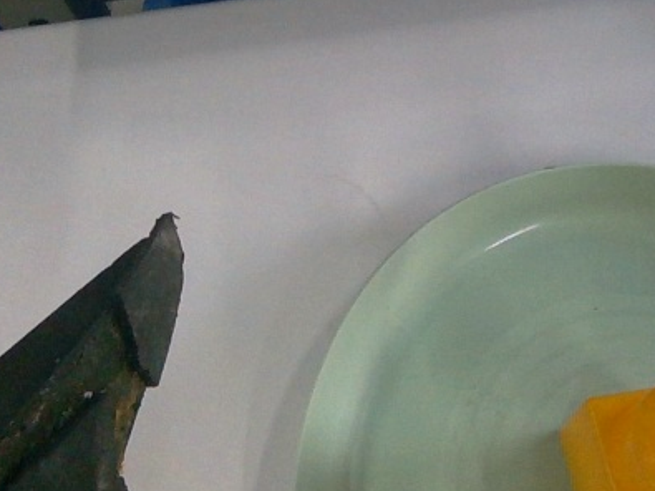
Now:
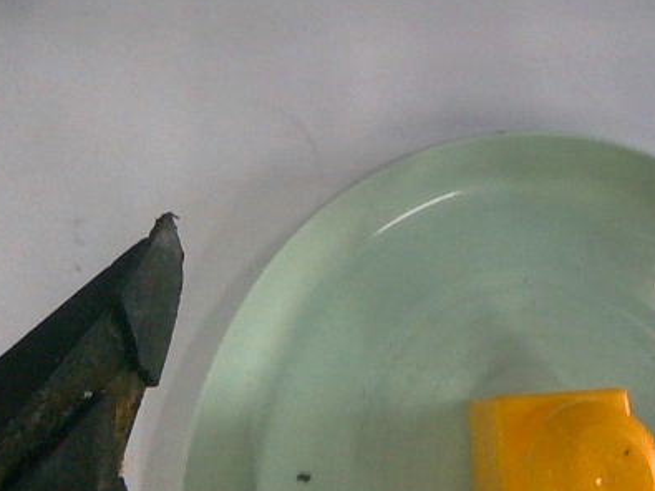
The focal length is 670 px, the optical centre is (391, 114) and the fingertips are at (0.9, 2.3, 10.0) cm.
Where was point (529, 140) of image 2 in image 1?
[578, 171]
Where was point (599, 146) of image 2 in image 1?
[645, 169]
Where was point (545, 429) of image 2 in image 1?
[641, 411]
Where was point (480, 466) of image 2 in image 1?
[581, 480]
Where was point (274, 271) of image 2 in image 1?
[352, 322]
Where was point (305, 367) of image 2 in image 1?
[394, 415]
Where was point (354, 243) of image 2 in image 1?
[425, 290]
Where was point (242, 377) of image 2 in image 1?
[334, 429]
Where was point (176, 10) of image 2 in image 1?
[234, 103]
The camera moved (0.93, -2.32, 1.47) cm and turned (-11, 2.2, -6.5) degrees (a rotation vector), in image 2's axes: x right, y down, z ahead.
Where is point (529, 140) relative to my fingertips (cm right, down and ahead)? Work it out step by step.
Same point in image 1: (578, 171)
Lens distortion: small
Corrected for the turn = (578, 171) rotated by (11, -2.2, 6.5) degrees = (550, 62)
Parallax in y = 62 - 140 = -78 px
Pixels from centre = 62 - 114 = -52 px
Depth = (focal length * move down - pixels from centre * move ahead) / parallax = (670 * (-2.32) - (-52) * 1.47) / (-78) = (-1554.4 - (-76.44)) / (-78) = -1477.96 / (-78) = 18.9 cm
Right of the camera = (x - centre x) * depth / focal length = (529 - 391) * 18.9 / 670 = 3.9 cm
Down from the camera = (y - centre y) * depth / focal length = (140 - 114) * 18.9 / 670 = 0.7 cm
From the fingertips = (right, down, depth) - fingertips = (3.9, 0.7, 18.9) - (0.9, 2.3, 10.0) = (3.0, -1.6, 8.9) cm
Is that point where the fingertips would close? no
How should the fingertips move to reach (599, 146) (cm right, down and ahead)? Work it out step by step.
Same point in image 1: (645, 169)
Lens distortion: small
Corrected for the turn = (645, 169) rotated by (11, -2.2, 6.5) degrees = (615, 67)
Parallax in y = 67 - 146 = -79 px
Pixels from centre = 67 - 114 = -47 px
Depth = (focal length * move down - pixels from centre * move ahead) / parallax = (670 * (-2.32) - (-47) * 1.47) / (-79) = (-1554.4 - (-69.09)) / (-79) = -1485.31 / (-79) = 18.8 cm
Right of the camera = (x - centre x) * depth / focal length = (599 - 391) * 18.8 / 670 = 5.8 cm
Down from the camera = (y - centre y) * depth / focal length = (146 - 114) * 18.8 / 670 = 0.9 cm
From the fingertips = (right, down, depth) - fingertips = (5.8, 0.9, 18.8) - (0.9, 2.3, 10.0) = (4.9, -1.4, 8.8) cm
Is that point where the fingertips would close? no
